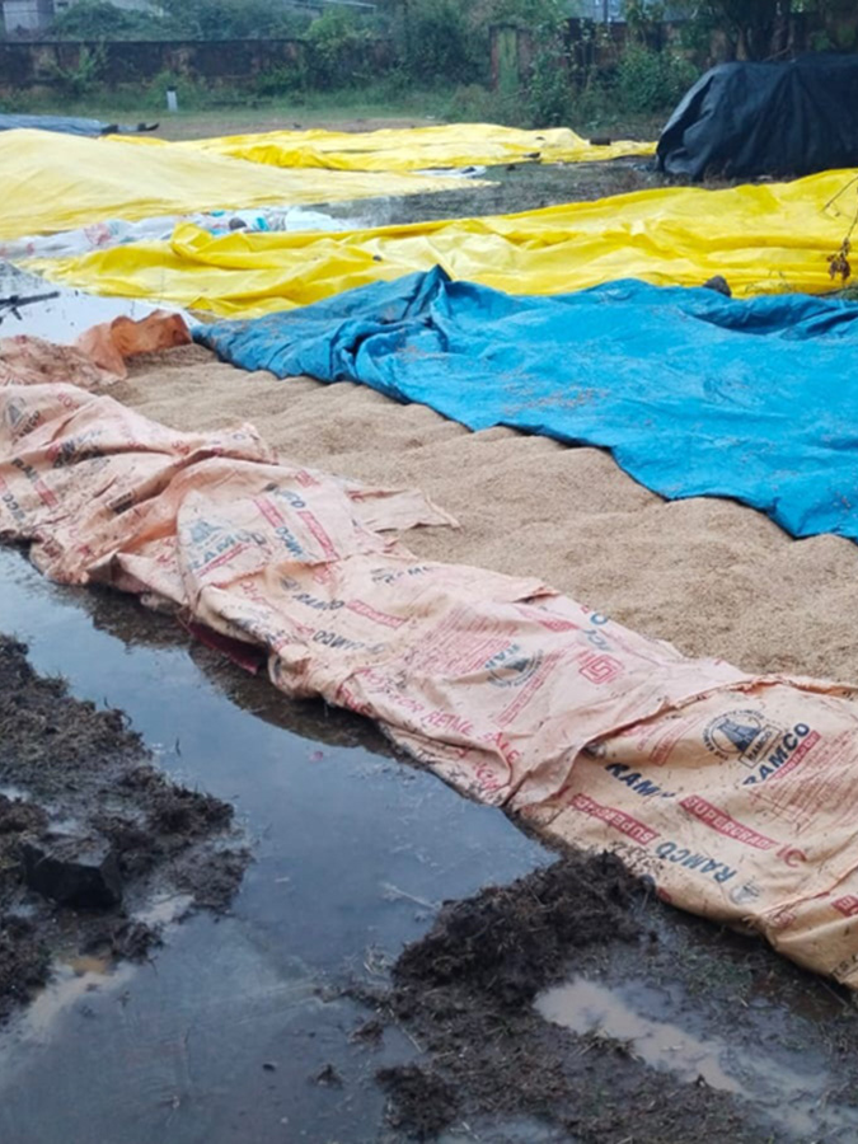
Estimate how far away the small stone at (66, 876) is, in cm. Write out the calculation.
Edge pixels: (24, 877), (121, 877)
True size ≈ 17.2 cm
Apparent size = 121 − 24 = 97 px
Focal length ≈ 1370 px
Depth = focal length × true size ÷ apparent size = 1370 × 17.2 ÷ 97 = 242.9 cm
